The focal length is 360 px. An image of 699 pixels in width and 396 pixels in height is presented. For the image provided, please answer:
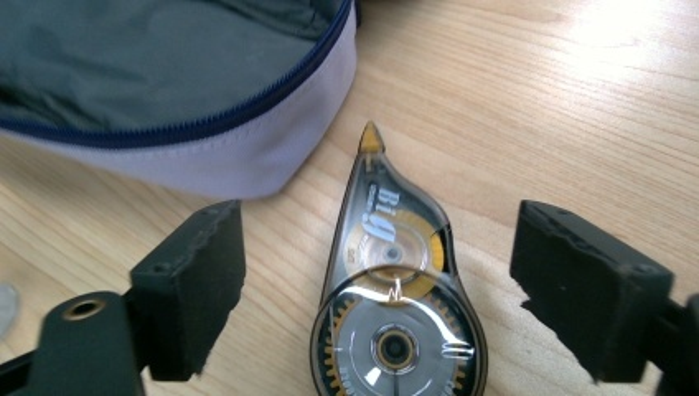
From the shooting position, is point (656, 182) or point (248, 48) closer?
point (656, 182)

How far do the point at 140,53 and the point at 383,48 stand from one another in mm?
113

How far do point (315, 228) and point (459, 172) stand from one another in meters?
0.058

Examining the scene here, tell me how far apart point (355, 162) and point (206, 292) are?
72 mm

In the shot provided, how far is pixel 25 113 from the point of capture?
150 mm

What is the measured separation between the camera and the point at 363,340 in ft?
0.295

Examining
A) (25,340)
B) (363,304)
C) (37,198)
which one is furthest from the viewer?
(37,198)

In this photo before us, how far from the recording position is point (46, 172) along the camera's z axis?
151 mm

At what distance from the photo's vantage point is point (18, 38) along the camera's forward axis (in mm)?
172

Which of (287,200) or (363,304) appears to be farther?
(287,200)

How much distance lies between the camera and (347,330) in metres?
0.088

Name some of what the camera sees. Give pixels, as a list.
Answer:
- transparent correction tape dispenser (396, 304)

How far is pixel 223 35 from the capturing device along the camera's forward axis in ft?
0.543

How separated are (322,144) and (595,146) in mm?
106

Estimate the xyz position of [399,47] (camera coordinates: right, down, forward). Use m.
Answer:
(0.024, -0.070, 0.167)

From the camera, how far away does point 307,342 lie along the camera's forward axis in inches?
4.50

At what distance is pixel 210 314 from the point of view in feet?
0.238

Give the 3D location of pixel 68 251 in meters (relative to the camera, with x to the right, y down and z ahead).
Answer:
(-0.106, 0.020, 0.134)
